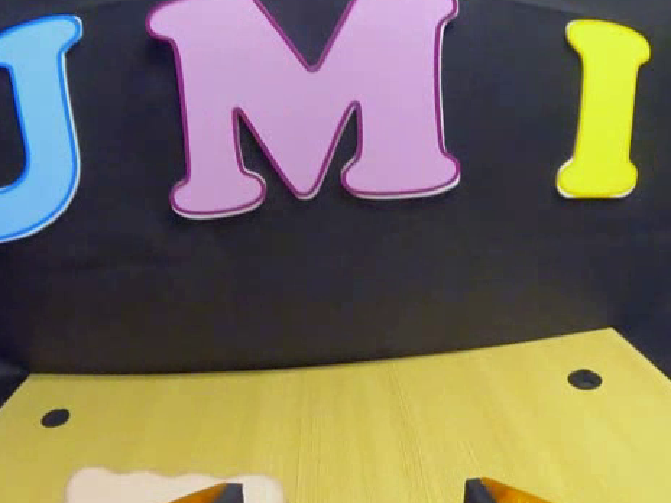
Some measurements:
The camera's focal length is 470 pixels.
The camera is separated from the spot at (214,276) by 575 mm.
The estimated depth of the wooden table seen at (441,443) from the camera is 502 mm.
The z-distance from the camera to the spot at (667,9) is 395 mm.
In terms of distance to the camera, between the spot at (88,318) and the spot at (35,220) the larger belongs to the spot at (88,318).
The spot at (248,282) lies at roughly 579 mm from the camera.
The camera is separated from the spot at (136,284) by 580 mm.
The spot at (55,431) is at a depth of 560 mm.
